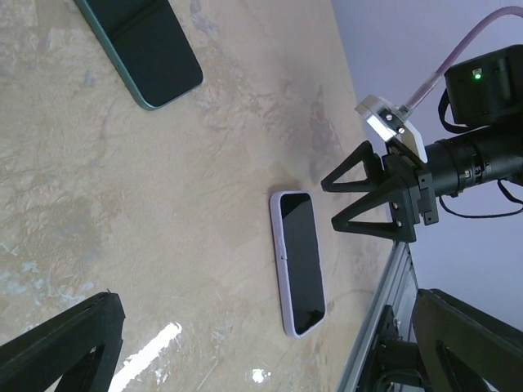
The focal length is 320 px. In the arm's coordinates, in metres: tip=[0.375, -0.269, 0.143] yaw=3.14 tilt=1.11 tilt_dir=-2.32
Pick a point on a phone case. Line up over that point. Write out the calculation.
Phone case: pixel (276, 220)
Going straight down, the gripper lands at: (74, 300)
Error right in the picture ≈ 0.181 m
Error up in the picture ≈ 0.071 m
Picture right, in the arm's axes = (cos(yaw), sin(yaw)) = (cos(3.14), sin(3.14)) = (-1.000, 0.002)
Picture up, in the arm's axes = (-sin(yaw), cos(yaw)) = (-0.002, -1.000)
Move = error right × picture right + error up × picture up = 0.181 × (-1.000, 0.002) + 0.071 × (-0.002, -1.000) = (-0.181, -0.071) m
Target = tip + move = (0.375, -0.269) + (-0.181, -0.071) = (0.194, -0.340) m
Distance to move = √((-0.181)² + (-0.071)²) = 0.194 m
Already lined up (within 0.02 m)? 0.194 ≥ 0.02, so no
